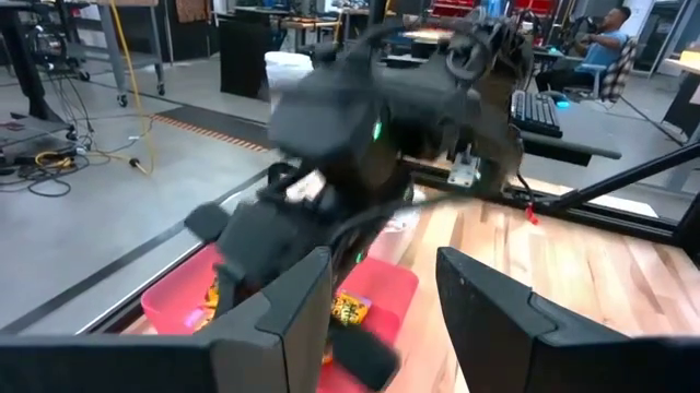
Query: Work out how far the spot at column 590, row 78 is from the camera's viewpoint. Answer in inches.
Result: 144.3 inches.
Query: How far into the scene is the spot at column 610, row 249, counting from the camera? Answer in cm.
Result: 62.5 centimeters.
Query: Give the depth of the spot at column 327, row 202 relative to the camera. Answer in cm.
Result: 23.5 centimeters.
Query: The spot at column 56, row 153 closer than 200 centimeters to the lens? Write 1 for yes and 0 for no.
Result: 0
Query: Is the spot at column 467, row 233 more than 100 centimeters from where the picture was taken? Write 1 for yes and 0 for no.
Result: 0
